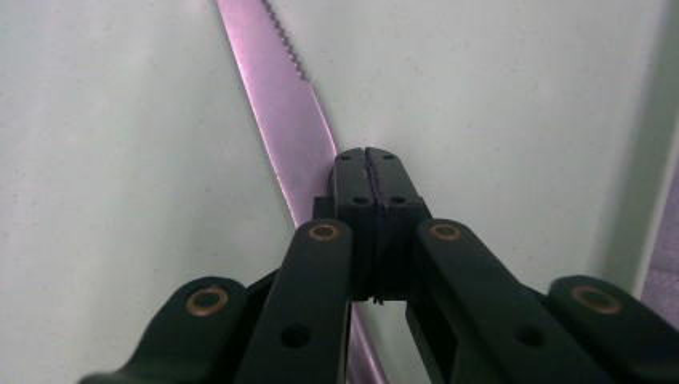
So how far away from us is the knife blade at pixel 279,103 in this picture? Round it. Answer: 0.12 m from the camera.
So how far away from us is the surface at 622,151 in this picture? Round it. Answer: 0.11 m from the camera.
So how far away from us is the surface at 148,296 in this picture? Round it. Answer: 0.12 m from the camera.
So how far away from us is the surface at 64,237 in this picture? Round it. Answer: 0.12 m from the camera.
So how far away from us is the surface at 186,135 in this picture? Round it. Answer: 0.12 m from the camera.
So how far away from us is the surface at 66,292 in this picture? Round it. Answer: 0.12 m from the camera.
